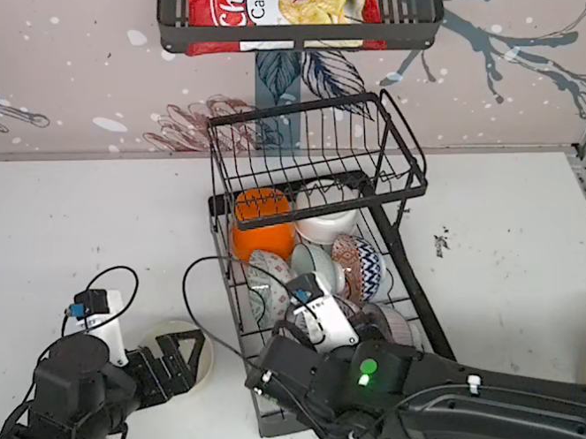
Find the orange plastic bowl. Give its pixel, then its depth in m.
(262, 219), 0.817 m
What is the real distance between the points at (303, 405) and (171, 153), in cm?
74.3
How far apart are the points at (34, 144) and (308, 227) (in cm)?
57.8
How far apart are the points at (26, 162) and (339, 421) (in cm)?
90.0
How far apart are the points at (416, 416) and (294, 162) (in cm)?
49.3
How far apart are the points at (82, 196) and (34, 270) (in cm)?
17.4
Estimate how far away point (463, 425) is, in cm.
50.7
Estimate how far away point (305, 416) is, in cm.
61.4
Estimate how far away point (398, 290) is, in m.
1.010
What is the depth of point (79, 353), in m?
0.617
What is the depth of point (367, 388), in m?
0.557
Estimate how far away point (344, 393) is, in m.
0.566
